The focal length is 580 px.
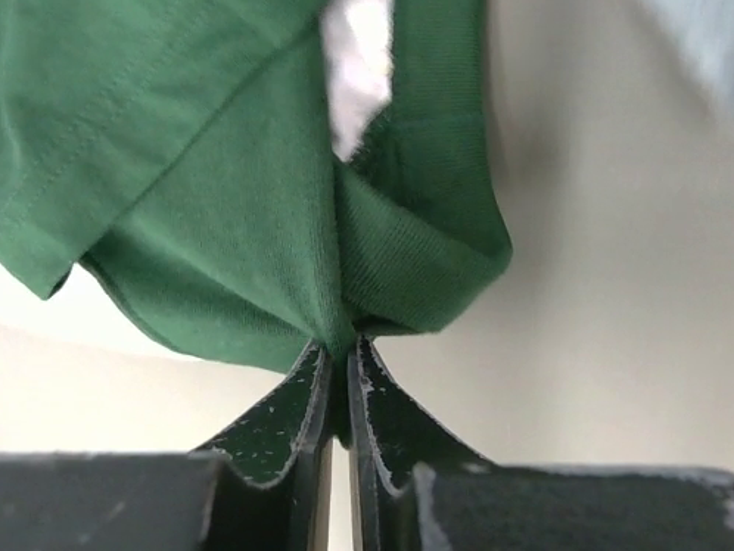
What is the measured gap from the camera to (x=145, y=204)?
0.166 m

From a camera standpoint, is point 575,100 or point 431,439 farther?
point 575,100

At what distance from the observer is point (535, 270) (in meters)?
0.173

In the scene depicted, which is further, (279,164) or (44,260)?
(44,260)

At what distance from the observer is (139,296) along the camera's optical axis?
175 millimetres

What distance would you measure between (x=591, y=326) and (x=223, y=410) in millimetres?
153

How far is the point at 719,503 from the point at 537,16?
5.51 inches

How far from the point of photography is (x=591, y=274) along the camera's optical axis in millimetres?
167

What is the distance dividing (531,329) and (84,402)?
219 millimetres

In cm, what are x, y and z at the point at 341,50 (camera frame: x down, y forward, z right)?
(-6.0, 15.2, -0.7)

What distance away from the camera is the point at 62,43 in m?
0.163

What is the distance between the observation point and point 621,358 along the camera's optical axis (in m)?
0.174

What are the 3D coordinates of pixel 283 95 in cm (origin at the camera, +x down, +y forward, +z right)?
(-4.7, 14.9, -2.2)

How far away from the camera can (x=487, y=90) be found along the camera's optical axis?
0.157 meters

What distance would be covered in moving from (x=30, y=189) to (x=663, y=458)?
8.33 inches

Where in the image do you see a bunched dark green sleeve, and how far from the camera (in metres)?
(329,199), 0.146 metres

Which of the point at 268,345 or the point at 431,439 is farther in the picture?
the point at 268,345

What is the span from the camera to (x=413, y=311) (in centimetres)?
15.8
